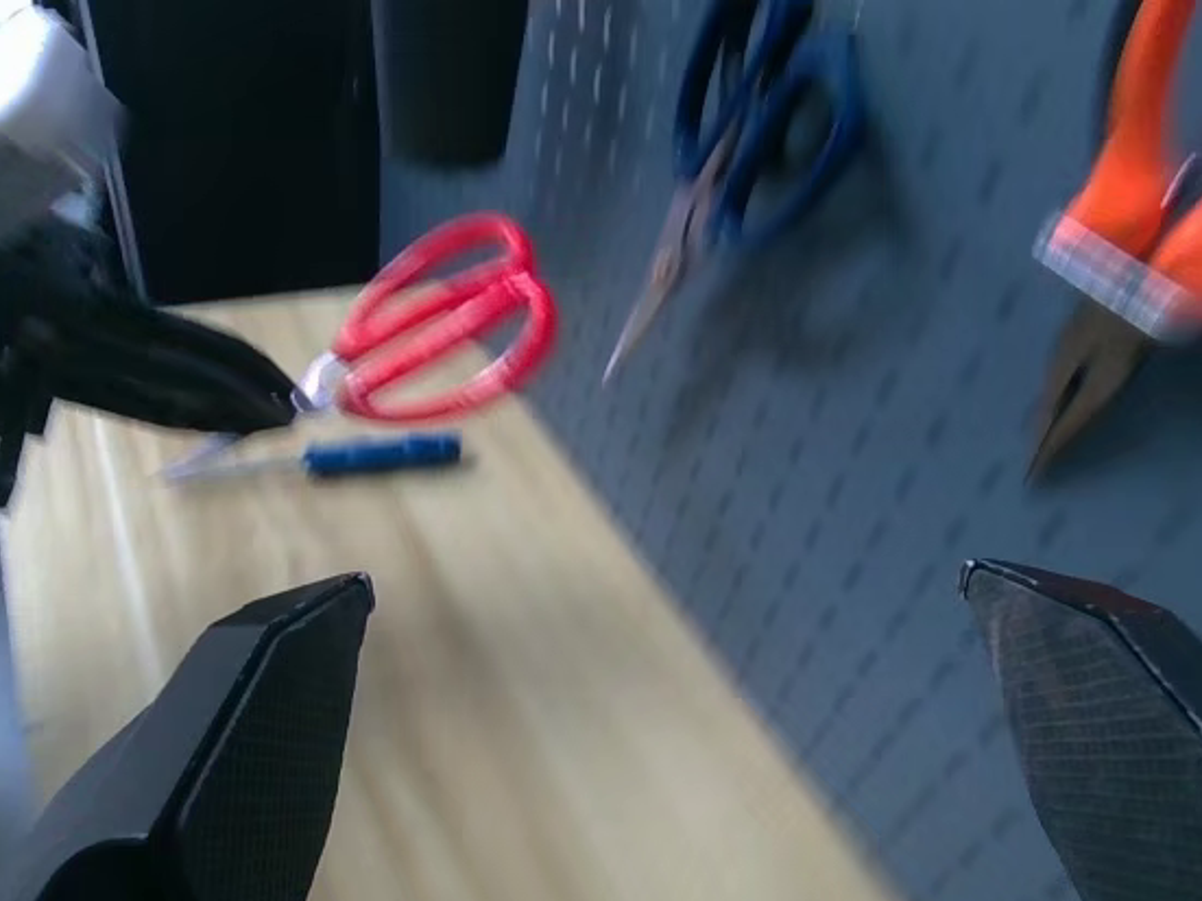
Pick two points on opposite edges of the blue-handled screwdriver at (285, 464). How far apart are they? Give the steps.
True size ≈ 16.1 cm
Endpoints: (168, 476), (461, 447)
Apparent size = √((461 - 168)² + (476 - 447)²) = 294 px
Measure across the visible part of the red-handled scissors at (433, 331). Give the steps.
True size ≈ 9.4 cm
Endpoints: (304, 406), (535, 274)
Apparent size = √((535 - 304)² + (406 - 274)²) = 266 px
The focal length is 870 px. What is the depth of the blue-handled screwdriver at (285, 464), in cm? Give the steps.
Distance = focal length · true size / apparent size = 870 · 16.1 / 294 = 47.6 cm
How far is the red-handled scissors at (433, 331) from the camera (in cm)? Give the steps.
Distance = focal length · true size / apparent size = 870 · 9.4 / 266 = 30.7 cm
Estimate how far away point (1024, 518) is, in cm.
25.5
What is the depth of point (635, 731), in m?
0.387
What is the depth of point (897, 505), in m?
0.298
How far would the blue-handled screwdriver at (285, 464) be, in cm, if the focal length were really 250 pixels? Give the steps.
Distance = focal length · true size / apparent size = 250 · 16.1 / 294 = 13.7 cm
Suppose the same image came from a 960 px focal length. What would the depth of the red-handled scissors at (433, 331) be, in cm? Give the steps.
Distance = focal length · true size / apparent size = 960 · 9.4 / 266 = 33.9 cm
